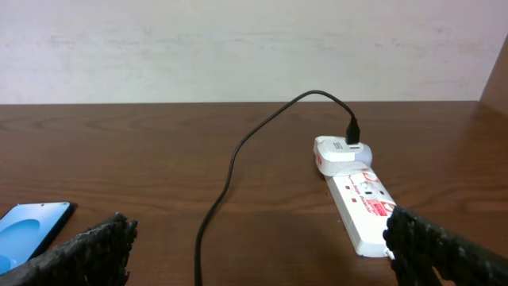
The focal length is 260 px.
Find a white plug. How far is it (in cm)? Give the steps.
Location: (363, 201)
Endpoints: (334, 136), (386, 251)
Apparent size = sqrt((386 - 334)**2 + (251 - 136)**2) = 126 px
Actual size ~ 15.3 cm
Depth = focal length * actual size / apparent size = 260 * 15.3 / 126 = 31.6 cm
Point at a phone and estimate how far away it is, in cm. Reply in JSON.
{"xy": [32, 222], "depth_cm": 29.9}
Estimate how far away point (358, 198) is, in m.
0.307
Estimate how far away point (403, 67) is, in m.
0.584
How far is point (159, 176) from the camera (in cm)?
38.3
